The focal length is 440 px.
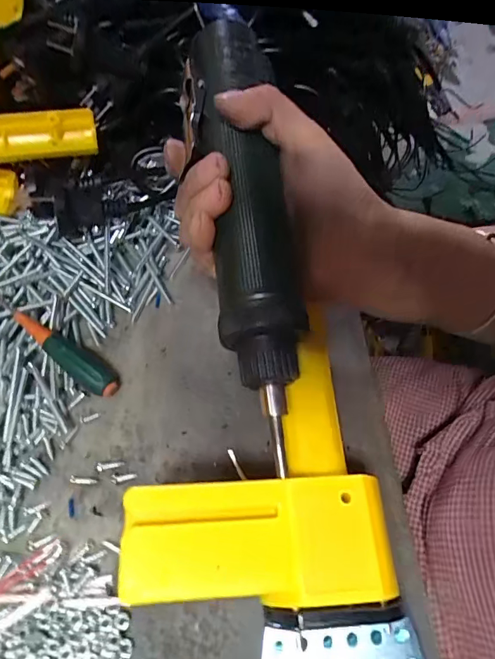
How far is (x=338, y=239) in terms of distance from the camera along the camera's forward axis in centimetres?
22.9

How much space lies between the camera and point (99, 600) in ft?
0.680

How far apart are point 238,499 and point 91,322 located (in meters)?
0.166

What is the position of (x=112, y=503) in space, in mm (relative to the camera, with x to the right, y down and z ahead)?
(-73, 94, 238)

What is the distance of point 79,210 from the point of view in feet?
0.945

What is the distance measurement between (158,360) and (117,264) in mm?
87

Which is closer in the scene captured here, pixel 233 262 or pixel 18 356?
pixel 233 262

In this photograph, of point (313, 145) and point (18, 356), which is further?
point (18, 356)

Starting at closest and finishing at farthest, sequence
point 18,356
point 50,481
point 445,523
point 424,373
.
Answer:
point 50,481
point 18,356
point 445,523
point 424,373

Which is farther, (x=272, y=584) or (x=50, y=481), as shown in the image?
(x=50, y=481)

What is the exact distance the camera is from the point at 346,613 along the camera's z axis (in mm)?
167

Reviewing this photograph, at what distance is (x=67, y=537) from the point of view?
0.228m

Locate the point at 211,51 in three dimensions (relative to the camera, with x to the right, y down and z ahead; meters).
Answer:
(-0.020, -0.155, 0.245)

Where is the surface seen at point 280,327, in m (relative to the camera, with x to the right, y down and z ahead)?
(0.015, -0.001, 0.196)

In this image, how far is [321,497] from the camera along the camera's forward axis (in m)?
0.186

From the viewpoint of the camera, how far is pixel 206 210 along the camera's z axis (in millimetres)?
207

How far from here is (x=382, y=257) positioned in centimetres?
22.6

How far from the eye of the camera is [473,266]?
254mm

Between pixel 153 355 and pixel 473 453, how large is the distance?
0.268 m

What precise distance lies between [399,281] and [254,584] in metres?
0.163

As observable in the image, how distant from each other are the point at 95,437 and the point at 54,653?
10.1 centimetres

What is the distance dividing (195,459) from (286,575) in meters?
0.092

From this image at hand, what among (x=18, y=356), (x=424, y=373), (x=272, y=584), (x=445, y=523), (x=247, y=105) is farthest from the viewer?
(x=424, y=373)
